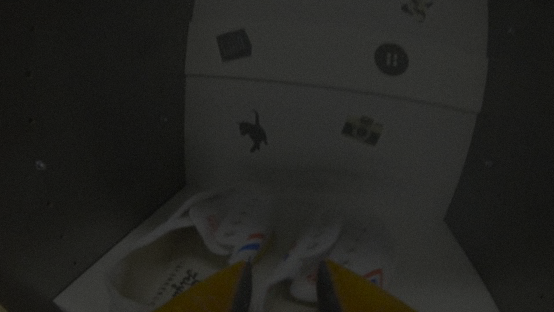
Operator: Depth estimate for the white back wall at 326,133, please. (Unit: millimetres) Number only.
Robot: 316
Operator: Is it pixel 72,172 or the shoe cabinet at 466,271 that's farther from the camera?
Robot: shoe cabinet at 466,271
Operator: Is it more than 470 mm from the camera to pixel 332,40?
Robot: no
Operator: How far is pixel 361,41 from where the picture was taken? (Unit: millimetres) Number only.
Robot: 276
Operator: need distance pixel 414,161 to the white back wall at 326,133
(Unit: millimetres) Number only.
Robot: 113
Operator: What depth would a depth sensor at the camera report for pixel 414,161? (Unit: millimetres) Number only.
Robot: 310
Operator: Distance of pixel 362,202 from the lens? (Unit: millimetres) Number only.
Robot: 338
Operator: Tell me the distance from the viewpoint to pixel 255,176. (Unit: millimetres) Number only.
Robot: 347
